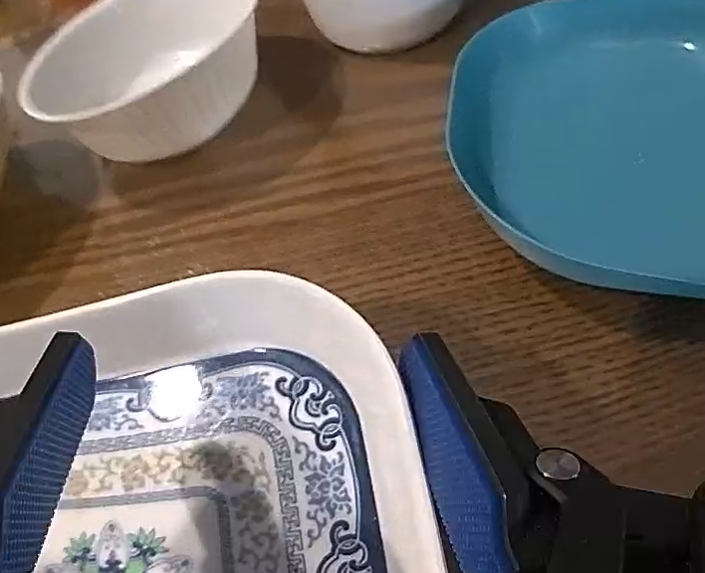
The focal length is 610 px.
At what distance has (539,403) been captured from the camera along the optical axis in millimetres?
150

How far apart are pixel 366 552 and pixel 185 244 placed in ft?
0.45

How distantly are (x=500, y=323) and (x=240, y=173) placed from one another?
117mm

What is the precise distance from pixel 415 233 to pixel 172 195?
9.9cm

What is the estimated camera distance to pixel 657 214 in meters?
0.17

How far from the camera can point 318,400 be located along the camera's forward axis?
0.412 feet

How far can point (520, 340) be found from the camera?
16.1 centimetres

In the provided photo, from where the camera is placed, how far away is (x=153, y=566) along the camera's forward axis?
4.79 inches

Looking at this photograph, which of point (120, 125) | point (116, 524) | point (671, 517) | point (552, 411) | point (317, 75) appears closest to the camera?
point (671, 517)

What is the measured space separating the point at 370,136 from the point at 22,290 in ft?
0.49

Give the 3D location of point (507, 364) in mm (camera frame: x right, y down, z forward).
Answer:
(41, 21, 158)

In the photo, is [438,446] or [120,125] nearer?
[438,446]

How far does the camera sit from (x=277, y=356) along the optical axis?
0.13 meters

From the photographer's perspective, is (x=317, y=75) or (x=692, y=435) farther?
(x=317, y=75)

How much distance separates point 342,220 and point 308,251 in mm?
16

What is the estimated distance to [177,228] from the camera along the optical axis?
8.61 inches

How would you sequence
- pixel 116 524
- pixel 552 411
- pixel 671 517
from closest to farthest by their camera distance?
pixel 671 517, pixel 116 524, pixel 552 411

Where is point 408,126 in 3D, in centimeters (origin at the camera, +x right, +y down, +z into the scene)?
(2.1, -5.8, 22.0)

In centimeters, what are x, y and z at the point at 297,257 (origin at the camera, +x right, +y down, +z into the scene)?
(-1.8, -0.9, 19.7)

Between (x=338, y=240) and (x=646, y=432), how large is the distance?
0.11m

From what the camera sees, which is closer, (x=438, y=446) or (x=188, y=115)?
(x=438, y=446)

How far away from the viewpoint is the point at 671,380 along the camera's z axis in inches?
5.60

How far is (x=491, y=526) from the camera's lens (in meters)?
0.07
